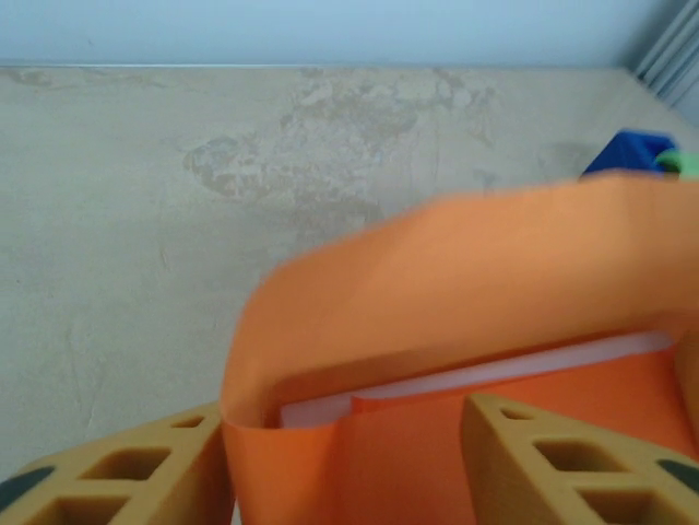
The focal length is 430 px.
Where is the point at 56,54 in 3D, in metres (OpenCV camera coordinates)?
(-0.316, -0.225, 0.461)

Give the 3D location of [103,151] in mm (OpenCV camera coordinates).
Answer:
(-202, -90, 352)

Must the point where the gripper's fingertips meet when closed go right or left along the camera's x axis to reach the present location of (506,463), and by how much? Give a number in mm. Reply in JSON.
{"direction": "right", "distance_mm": 26}

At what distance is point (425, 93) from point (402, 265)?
0.46 meters

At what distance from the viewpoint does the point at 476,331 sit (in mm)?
108

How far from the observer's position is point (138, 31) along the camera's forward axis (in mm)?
467

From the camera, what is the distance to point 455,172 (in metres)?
0.42

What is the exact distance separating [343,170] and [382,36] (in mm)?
274

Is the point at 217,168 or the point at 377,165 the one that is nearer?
the point at 217,168

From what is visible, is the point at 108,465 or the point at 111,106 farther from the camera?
the point at 111,106

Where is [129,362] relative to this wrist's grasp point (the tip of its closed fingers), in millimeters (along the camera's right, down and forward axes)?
(-132, 28, 163)

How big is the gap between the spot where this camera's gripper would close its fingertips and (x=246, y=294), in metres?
0.22

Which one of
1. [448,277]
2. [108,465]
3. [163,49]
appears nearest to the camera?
[108,465]

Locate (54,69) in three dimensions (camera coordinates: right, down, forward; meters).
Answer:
(-0.278, -0.181, 0.402)

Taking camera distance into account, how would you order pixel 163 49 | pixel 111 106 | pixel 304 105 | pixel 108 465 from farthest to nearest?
pixel 163 49 → pixel 304 105 → pixel 111 106 → pixel 108 465

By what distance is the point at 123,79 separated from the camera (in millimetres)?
412

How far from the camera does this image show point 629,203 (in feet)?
0.33

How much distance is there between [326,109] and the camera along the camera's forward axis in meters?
0.44

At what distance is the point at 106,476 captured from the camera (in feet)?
0.23

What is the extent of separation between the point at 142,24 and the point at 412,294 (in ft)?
1.68

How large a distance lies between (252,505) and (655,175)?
1.404ft

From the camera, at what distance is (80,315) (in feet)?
0.88

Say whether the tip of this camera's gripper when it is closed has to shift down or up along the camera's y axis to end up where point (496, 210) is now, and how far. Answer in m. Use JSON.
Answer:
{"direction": "up", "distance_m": 0.045}

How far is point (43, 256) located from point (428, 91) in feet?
1.39

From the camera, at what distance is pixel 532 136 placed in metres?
0.49

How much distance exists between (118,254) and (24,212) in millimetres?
78

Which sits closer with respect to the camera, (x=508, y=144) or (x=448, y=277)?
(x=448, y=277)
